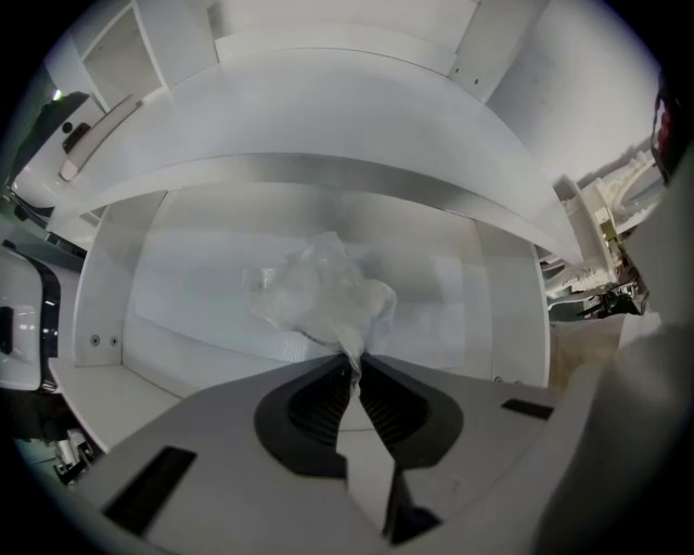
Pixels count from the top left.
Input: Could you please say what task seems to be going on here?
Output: The gripper seems to be picking up a clear plastic bag from a white drawer-like compartment, or placing it there.
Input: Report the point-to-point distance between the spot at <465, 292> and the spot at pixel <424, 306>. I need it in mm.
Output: 74
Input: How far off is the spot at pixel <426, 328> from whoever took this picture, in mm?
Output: 160
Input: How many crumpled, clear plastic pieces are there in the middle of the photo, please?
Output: There is one crumpled piece of clear plastic there.
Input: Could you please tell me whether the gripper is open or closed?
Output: The gripper looks closed, with its black fingertips pinched together.
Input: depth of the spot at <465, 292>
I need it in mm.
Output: 187
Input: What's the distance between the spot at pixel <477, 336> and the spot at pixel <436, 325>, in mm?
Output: 75
